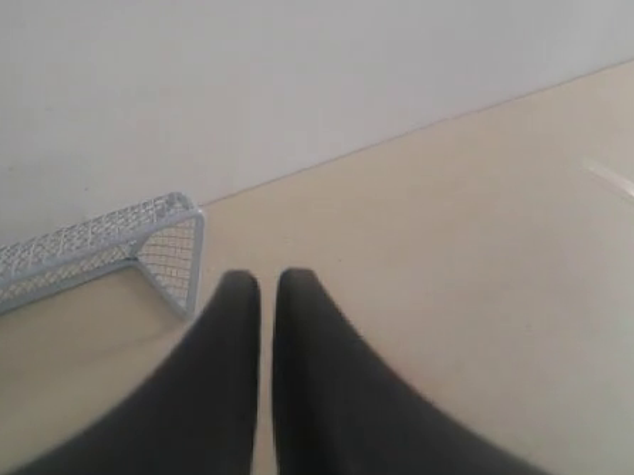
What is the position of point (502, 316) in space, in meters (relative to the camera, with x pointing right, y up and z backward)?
(0.176, -0.074, -0.694)

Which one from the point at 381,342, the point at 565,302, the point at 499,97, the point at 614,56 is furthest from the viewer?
the point at 614,56

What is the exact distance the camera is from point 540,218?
33.05 inches

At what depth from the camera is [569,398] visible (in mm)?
626

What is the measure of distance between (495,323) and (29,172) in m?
0.442

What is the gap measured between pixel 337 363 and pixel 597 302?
27.84 inches

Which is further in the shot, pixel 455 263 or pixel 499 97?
pixel 499 97

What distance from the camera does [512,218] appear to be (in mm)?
830

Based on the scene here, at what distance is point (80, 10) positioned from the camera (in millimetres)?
503

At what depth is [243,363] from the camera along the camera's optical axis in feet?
0.281

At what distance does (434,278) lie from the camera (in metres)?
0.722

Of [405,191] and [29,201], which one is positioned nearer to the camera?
[29,201]

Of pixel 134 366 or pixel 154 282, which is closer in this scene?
pixel 134 366

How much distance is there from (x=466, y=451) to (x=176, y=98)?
0.590 meters

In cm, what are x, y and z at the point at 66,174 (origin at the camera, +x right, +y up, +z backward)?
(-21.8, 5.5, -59.6)

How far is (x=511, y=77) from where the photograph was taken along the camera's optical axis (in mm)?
995

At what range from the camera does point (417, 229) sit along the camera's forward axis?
2.567ft

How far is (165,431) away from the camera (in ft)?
0.224

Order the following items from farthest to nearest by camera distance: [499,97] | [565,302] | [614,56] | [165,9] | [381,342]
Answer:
[614,56]
[499,97]
[565,302]
[381,342]
[165,9]

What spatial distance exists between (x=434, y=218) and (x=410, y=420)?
0.742 metres

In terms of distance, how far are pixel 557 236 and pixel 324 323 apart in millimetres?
768

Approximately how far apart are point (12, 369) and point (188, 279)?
0.499 ft

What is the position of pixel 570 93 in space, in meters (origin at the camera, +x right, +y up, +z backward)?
(0.407, 0.234, -1.145)
